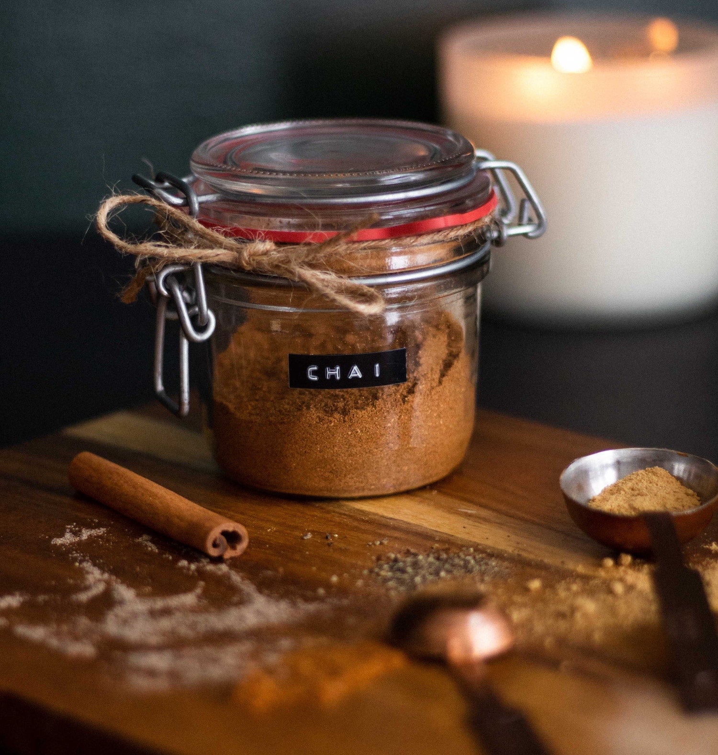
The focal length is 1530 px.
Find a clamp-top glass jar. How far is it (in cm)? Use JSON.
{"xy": [322, 349], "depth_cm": 39.2}
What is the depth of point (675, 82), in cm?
49.1
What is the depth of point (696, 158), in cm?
50.5
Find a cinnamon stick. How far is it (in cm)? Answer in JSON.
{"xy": [156, 506], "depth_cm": 39.4}
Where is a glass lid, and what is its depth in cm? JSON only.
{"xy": [338, 161], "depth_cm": 40.3}
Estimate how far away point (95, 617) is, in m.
0.358
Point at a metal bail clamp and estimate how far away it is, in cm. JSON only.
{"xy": [177, 297], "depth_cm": 38.2}
